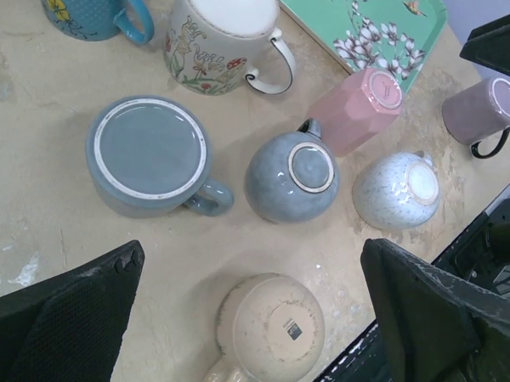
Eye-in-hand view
The straight-line distance between the gripper tips and the upside-down grey mug is 19.3 centimetres.
